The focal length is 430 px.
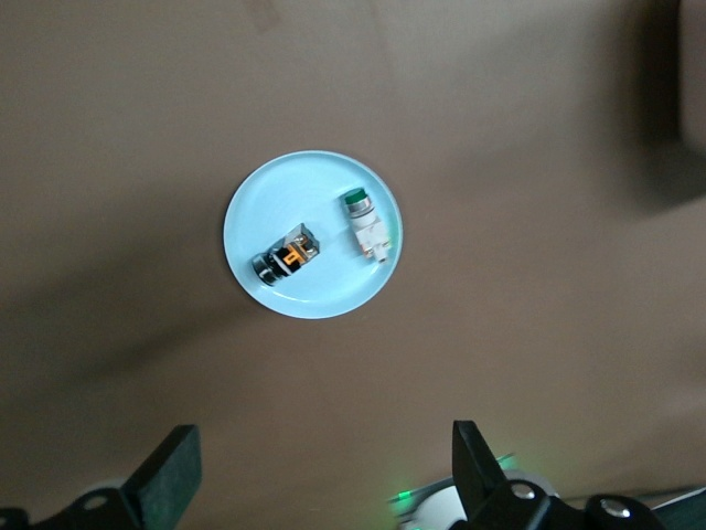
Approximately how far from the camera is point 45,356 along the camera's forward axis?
47.7cm

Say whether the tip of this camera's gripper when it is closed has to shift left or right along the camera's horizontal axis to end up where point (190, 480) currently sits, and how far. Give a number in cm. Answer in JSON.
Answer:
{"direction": "left", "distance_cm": 4.5}

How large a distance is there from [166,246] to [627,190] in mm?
520

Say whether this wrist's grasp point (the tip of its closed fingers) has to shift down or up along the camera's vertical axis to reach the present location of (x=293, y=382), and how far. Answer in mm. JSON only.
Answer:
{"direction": "down", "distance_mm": 79}

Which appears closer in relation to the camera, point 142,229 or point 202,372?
point 142,229

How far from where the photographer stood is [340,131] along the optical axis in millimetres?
426

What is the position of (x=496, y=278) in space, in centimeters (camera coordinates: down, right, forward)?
(1.1, 16.9, 51.5)

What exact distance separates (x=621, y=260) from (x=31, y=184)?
25.85 inches

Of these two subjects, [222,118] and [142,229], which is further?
[142,229]

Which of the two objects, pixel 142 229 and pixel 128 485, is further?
pixel 142 229

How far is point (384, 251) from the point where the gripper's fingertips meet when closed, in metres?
0.294

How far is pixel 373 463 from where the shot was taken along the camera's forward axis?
0.605 metres

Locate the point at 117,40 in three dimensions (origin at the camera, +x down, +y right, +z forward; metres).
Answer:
(-0.201, -0.210, 0.371)

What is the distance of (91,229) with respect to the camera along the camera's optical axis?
43.0 cm

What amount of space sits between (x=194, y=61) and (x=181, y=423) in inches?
16.46

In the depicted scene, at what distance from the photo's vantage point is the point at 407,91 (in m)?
0.419

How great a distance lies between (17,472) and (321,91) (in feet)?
1.935

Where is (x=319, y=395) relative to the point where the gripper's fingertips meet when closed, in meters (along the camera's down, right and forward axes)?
(0.099, -0.038, 0.383)

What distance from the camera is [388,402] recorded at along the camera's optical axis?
56.6 cm

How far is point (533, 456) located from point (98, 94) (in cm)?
71.6

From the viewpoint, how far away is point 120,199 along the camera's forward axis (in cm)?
42.3

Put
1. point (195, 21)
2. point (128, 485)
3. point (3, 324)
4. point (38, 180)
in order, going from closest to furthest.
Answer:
1. point (128, 485)
2. point (195, 21)
3. point (38, 180)
4. point (3, 324)

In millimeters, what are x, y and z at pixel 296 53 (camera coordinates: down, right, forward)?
(-200, -56, 393)

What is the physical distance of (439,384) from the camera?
0.565m

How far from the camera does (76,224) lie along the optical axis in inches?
16.79

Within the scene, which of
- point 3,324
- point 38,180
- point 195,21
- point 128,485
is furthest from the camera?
point 3,324

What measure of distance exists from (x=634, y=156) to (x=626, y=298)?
7.28 inches
